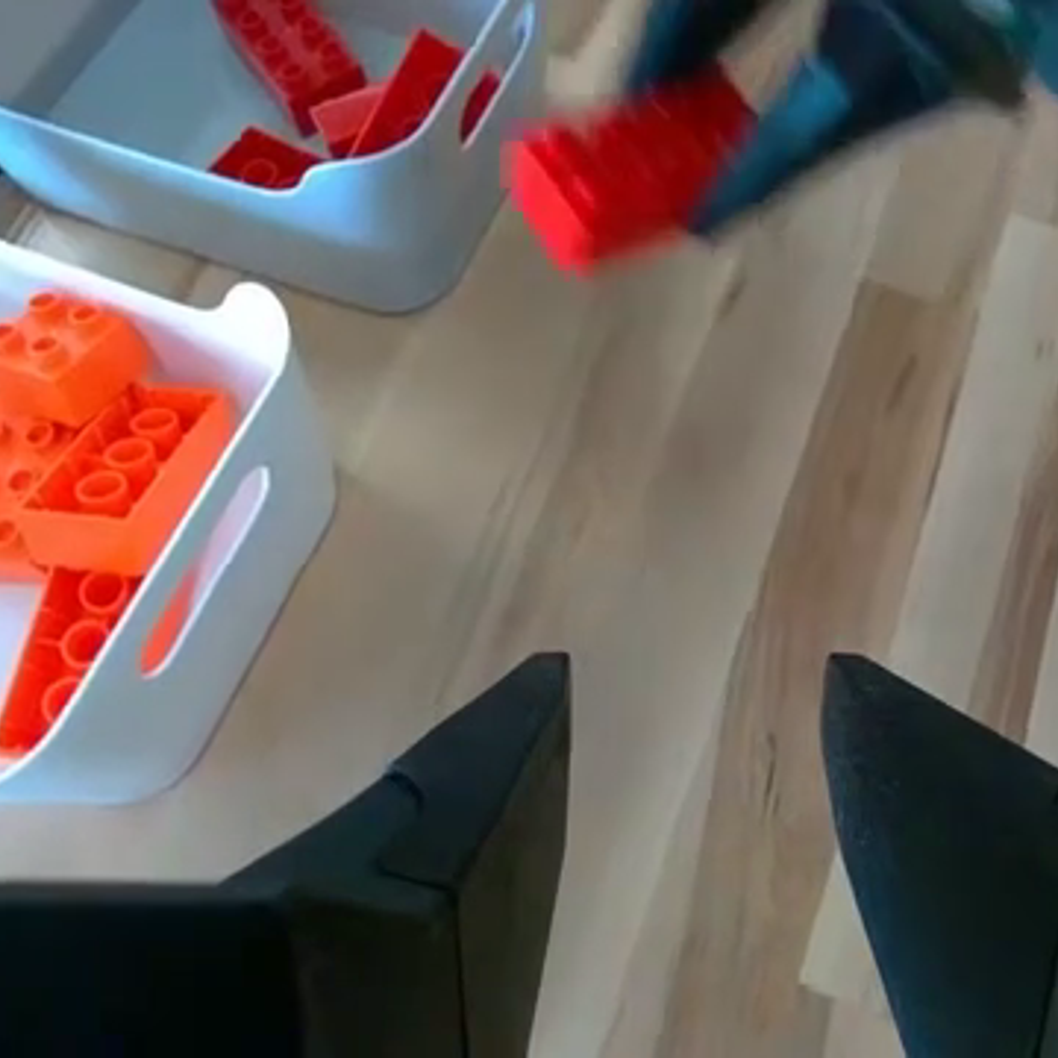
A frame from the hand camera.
Horizontally in the image, the small orange-red studded plastic brick at pixel x=66, y=357 is, relative to the red block at pixel x=606, y=174, to the left.
The answer for where the red block at pixel x=606, y=174 is vertically in the image relative to the small orange-red studded plastic brick at pixel x=66, y=357 is up.
